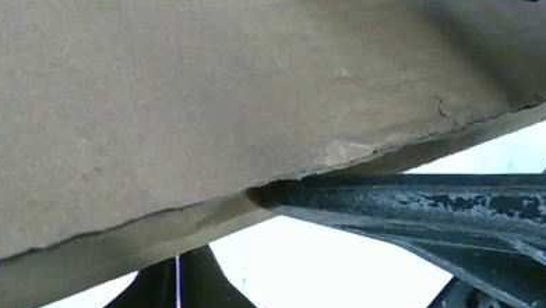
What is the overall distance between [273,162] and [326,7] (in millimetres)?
39

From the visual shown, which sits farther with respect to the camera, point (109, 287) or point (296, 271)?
point (296, 271)

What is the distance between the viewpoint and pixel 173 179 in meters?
0.09

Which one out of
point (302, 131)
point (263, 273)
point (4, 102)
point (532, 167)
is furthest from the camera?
point (532, 167)

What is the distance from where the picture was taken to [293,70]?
0.11m

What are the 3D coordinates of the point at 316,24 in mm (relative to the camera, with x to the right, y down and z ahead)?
(7, -24, 115)

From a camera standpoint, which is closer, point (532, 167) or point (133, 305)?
point (133, 305)

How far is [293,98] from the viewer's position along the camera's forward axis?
103mm

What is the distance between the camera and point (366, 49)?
0.386ft

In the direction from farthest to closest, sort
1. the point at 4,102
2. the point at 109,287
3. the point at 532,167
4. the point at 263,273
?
the point at 532,167 → the point at 263,273 → the point at 109,287 → the point at 4,102

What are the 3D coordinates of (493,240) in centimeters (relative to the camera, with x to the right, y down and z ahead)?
(3.6, 1.4, 10.6)

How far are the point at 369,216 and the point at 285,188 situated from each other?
15 mm

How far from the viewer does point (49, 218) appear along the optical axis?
76 mm

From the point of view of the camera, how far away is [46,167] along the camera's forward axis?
0.254 ft

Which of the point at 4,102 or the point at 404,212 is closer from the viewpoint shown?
the point at 4,102

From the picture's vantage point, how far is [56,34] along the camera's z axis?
0.281 feet

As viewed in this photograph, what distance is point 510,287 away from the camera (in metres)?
0.13

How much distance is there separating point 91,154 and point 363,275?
314mm

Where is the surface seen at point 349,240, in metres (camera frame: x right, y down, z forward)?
(0.044, 0.052, 0.374)

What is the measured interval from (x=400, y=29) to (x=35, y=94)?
7.5 cm

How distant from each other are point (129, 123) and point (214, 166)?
0.046 feet

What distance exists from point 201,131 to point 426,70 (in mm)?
52

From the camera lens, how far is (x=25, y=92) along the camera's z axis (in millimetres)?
80
